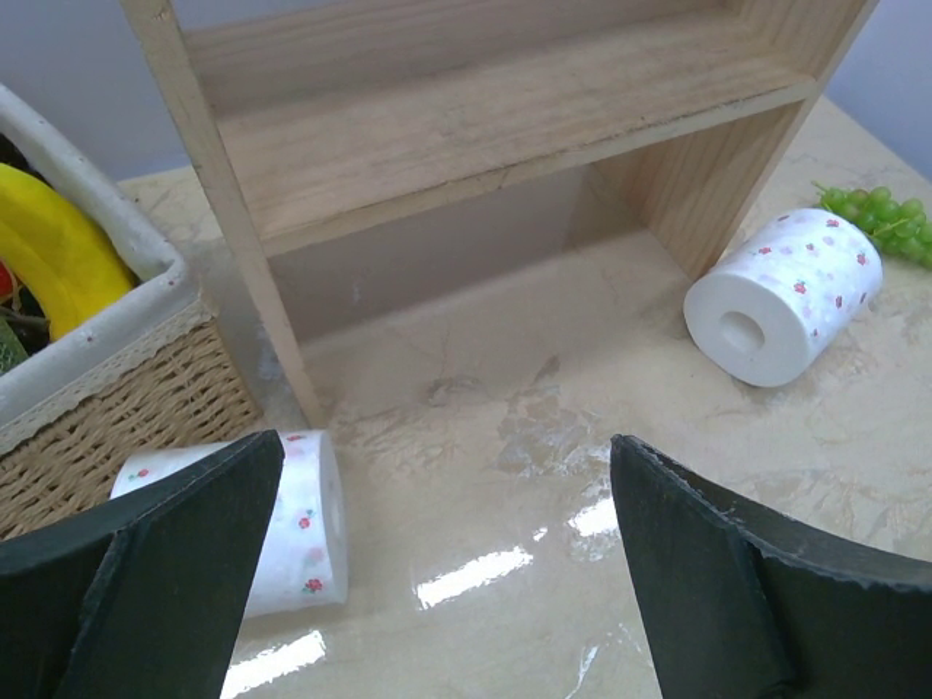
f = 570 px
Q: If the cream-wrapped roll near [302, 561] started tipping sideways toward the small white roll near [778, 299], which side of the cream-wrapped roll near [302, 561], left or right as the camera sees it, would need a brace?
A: Right
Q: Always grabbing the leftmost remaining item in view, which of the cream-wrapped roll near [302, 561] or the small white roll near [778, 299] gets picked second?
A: The small white roll
